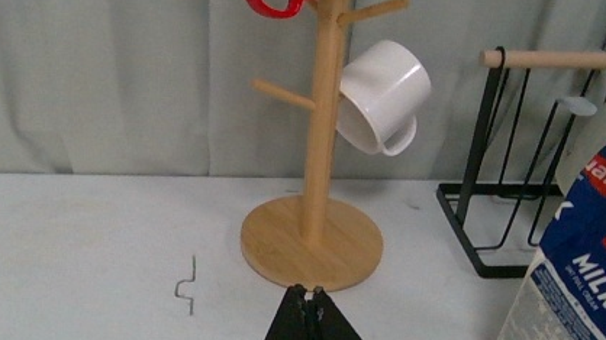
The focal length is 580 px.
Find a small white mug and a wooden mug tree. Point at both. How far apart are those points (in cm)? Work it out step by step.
Small white mug: pixel (384, 87), depth ≈ 44.8 cm
Wooden mug tree: pixel (308, 239), depth ≈ 50.9 cm
Gap across the image ≈ 13.6 cm
Depth gap = 50.9 − 44.8 = 6.1 cm
Distance = √(gap across the image² + depth gap²) = √(13.6² + 6.1²) = 14.9 cm
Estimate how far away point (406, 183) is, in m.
0.63
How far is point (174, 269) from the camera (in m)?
0.50
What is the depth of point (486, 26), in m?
0.52
